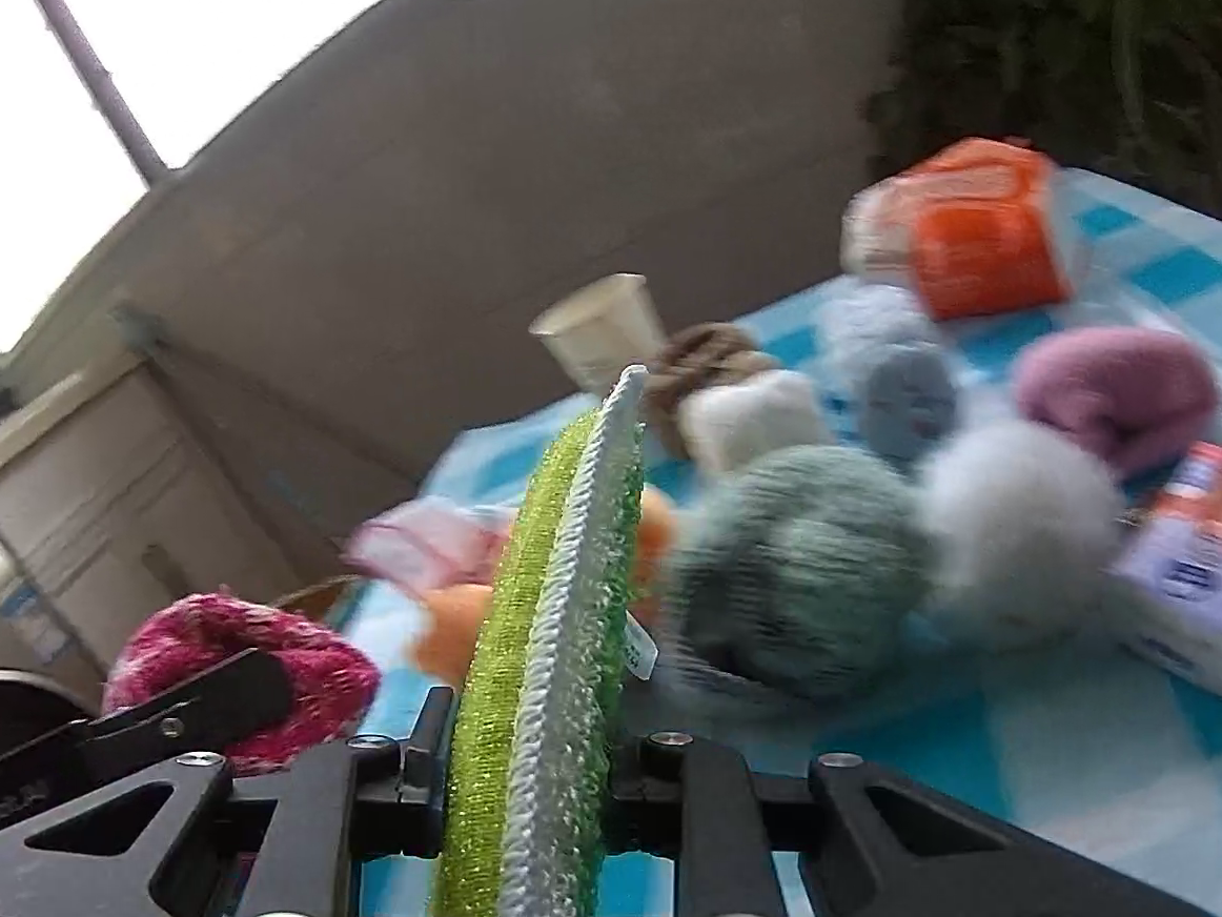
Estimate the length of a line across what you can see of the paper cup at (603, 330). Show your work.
Real span ≈ 7.8 cm
Endpoints: (560, 364), (649, 297)
Span in the image = sqrt((649 - 560)^2 + (364 - 297)^2) = 111 px
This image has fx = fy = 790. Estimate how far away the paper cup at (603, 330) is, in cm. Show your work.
Distance = focal length * real span / span in the image = 790 * 7.8 / 111 = 55.5 cm
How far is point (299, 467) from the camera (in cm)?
147.4
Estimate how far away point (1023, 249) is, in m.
0.354
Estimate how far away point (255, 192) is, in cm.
118.6
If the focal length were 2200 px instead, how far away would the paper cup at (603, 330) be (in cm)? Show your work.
Distance = focal length * real span / span in the image = 2200 * 7.8 / 111 = 154.6 cm
